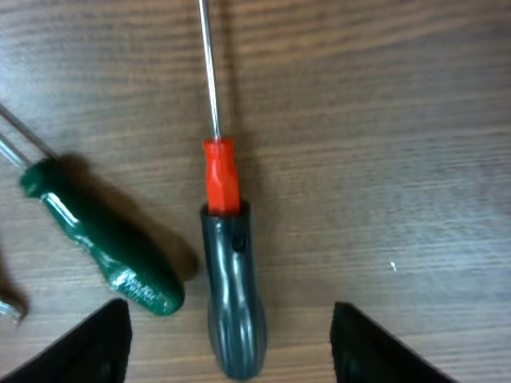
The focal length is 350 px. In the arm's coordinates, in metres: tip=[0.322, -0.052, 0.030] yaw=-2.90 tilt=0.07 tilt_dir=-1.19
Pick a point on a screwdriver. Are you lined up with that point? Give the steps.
Screwdriver: pixel (236, 318)
Going straight down, the gripper lands at: (230, 271)
Gap right in the picture ≈ 0.002 m
Gap up in the picture ≈ -0.019 m
Picture right, in the arm's axes = (cos(yaw), sin(yaw)) = (cos(-2.90), sin(-2.90)) = (-0.971, -0.239)
Picture up, in the arm's axes = (-sin(yaw), cos(yaw)) = (0.239, -0.971)
Move = gap right × picture right + gap up × picture up = 0.002 × (-0.971, -0.239) + (-0.019) × (0.239, -0.971) = (-0.006, 0.018) m
Target = tip + move = (0.322, -0.052) + (-0.006, 0.018) = (0.316, -0.034) m
Length of the move = √((-0.006)² + 0.018²) = 0.019 m
Lined up (within 0.02 m)? 0.019 < 0.02, so yes
